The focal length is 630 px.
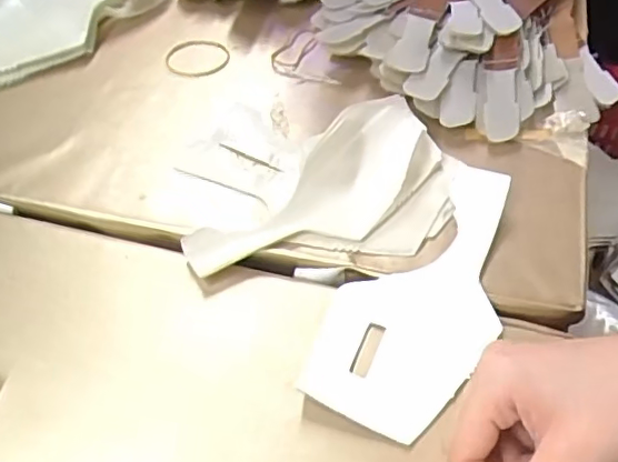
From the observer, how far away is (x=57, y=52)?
19.40 inches

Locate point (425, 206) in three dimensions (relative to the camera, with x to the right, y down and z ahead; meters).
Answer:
(0.075, -0.016, 0.406)

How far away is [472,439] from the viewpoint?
0.28 m

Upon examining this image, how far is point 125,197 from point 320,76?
0.18 meters

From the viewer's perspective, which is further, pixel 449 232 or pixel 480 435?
pixel 449 232

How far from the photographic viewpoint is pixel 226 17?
541mm

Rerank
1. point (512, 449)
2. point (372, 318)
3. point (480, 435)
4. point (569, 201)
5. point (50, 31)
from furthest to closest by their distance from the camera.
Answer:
point (50, 31) > point (569, 201) > point (372, 318) > point (512, 449) > point (480, 435)

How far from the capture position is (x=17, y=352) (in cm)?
36.9

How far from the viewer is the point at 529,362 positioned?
0.906 ft

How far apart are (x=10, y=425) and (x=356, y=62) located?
337mm

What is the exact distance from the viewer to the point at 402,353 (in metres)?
0.36

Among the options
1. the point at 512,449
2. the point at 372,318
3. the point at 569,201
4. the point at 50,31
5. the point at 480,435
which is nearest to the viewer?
the point at 480,435

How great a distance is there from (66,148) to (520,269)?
322 mm

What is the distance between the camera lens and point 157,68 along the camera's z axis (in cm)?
50.1

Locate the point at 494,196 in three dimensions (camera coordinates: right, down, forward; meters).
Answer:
(0.116, -0.022, 0.395)

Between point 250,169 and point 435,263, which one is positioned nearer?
point 435,263

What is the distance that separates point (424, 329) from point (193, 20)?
0.34 m

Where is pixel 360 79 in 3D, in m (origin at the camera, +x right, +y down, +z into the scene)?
(0.039, -0.116, 0.479)

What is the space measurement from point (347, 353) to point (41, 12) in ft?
1.21

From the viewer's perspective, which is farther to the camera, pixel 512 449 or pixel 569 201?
pixel 569 201

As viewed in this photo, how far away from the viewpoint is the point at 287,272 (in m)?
0.40

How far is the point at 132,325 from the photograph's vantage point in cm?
38.3

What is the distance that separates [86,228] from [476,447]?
0.928 feet
